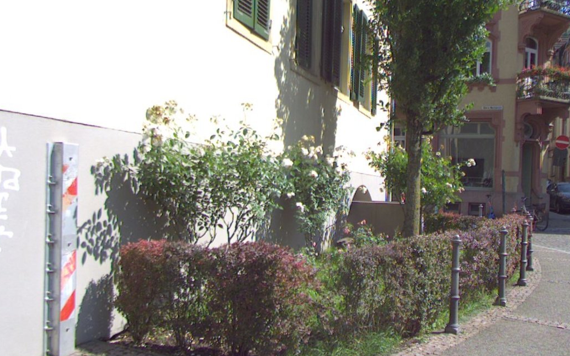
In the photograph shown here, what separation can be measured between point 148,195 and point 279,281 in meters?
2.38

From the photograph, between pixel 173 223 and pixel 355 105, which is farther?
pixel 355 105

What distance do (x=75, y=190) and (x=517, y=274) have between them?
656cm

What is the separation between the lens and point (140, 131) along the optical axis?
4.90 metres

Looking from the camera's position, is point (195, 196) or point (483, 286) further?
point (483, 286)

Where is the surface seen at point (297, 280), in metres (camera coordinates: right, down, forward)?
(0.16, 1.23, 6.80)

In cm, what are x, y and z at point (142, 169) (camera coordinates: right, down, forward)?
(-123, -7, 477)

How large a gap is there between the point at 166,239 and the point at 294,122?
353cm

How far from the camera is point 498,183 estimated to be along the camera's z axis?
22.5 meters

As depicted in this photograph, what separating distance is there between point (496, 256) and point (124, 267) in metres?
4.51

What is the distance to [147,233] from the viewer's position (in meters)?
4.99

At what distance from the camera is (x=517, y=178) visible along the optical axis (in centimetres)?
2240

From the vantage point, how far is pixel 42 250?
3880 mm

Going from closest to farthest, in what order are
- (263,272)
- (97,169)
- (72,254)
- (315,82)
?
(72,254) < (97,169) < (263,272) < (315,82)

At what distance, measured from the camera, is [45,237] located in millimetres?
3910

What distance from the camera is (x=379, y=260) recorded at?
4.43 meters

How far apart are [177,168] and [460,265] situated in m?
3.27

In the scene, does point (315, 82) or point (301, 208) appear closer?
point (301, 208)

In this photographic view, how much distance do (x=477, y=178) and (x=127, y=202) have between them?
26.7 m

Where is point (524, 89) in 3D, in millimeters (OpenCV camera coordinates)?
(9718, -3441, 22195)

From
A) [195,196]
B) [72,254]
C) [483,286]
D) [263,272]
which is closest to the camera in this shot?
[72,254]

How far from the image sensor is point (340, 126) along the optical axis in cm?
1052

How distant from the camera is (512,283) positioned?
775 centimetres
